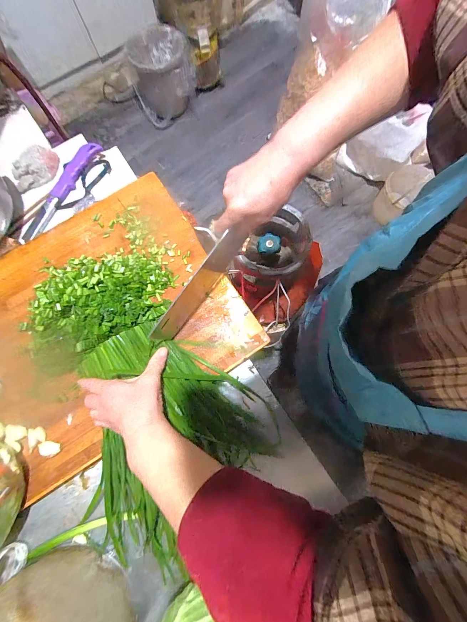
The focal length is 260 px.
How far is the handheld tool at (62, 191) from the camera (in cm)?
63.8
